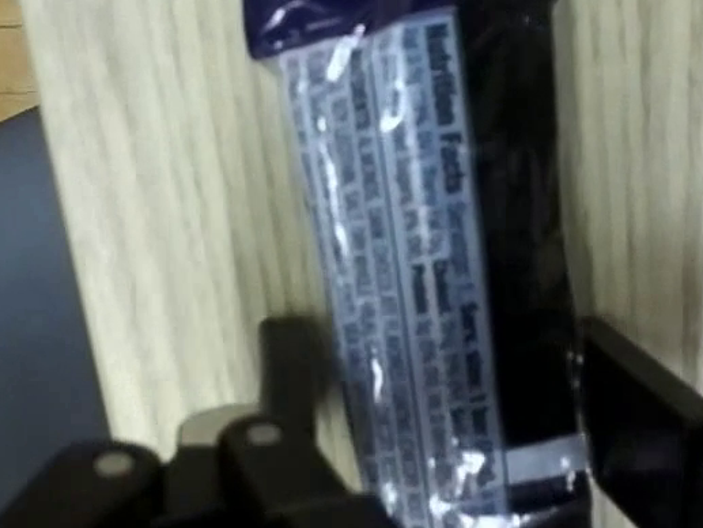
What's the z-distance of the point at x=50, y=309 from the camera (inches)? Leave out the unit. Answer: 18.4
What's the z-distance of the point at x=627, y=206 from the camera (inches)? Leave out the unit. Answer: 6.4
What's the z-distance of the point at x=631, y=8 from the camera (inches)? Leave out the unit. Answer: 6.1
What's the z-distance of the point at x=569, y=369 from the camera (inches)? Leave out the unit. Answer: 6.0
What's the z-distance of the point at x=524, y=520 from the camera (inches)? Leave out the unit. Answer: 6.1
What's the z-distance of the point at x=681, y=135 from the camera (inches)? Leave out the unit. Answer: 6.3
